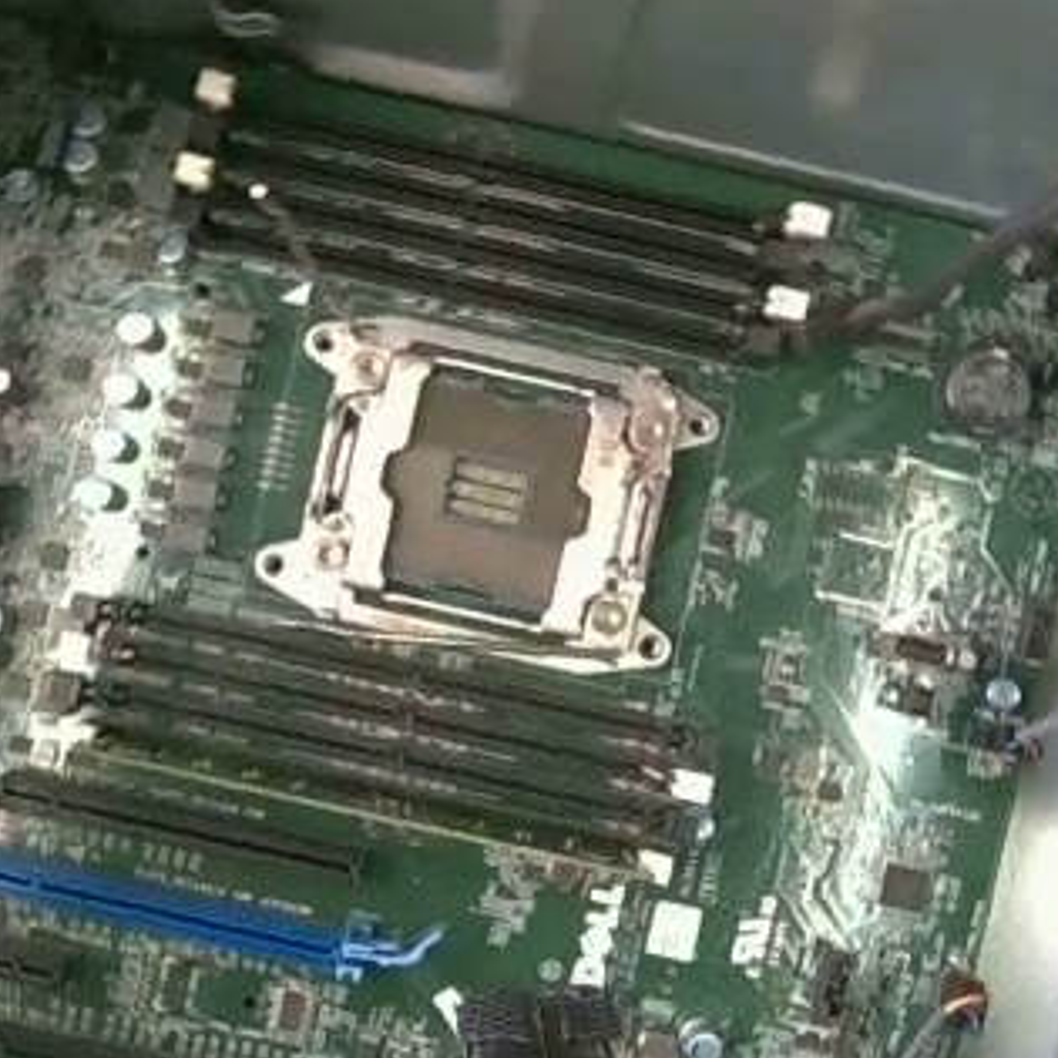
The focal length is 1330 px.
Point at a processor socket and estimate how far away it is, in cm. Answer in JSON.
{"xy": [492, 475], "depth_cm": 32.5}
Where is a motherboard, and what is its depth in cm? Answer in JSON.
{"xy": [424, 579], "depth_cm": 32.4}
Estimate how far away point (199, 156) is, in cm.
30.8
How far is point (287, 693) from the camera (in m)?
0.324
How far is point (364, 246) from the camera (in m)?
0.327
